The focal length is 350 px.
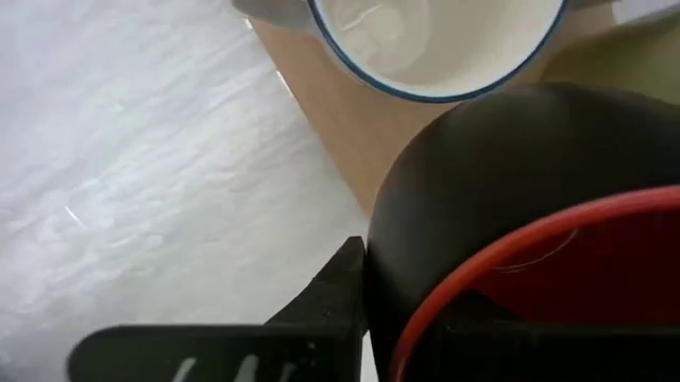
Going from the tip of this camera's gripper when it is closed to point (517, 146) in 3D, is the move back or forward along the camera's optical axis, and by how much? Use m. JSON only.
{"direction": "back", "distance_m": 0.039}

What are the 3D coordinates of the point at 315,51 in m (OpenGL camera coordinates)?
(-0.017, 0.088, -0.211)

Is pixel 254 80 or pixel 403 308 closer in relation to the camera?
pixel 403 308

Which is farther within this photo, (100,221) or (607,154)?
(100,221)

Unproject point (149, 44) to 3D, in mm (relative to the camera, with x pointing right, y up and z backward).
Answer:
(-137, 107, -241)

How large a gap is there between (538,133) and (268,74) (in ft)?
0.72

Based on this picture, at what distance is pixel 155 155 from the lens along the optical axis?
0.26 m

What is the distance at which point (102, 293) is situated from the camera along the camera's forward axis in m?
0.29

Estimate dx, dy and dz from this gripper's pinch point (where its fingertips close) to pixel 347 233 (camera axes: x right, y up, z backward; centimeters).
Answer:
(-0.6, -1.5, -18.4)

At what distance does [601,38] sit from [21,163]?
393mm

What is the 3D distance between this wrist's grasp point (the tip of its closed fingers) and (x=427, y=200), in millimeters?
39

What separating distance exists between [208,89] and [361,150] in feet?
0.41

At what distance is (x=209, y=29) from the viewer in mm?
242

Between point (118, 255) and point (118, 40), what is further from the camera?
point (118, 255)

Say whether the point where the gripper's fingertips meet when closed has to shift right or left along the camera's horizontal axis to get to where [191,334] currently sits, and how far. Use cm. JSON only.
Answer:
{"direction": "left", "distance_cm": 2.5}

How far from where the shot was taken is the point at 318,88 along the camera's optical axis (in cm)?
21.7

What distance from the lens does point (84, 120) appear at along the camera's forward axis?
251 millimetres

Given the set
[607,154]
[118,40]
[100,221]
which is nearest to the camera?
[607,154]

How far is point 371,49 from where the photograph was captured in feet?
0.70

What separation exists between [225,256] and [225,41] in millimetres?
168

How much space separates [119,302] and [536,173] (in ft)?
1.10

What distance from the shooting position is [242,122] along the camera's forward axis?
0.26m

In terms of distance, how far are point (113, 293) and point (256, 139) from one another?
181mm

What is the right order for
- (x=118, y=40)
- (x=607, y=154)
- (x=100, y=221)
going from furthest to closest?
(x=100, y=221)
(x=118, y=40)
(x=607, y=154)

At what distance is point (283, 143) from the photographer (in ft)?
0.88

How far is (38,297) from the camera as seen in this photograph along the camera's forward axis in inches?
11.13

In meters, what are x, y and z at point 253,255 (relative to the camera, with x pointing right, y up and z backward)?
(-0.076, -0.051, -0.291)
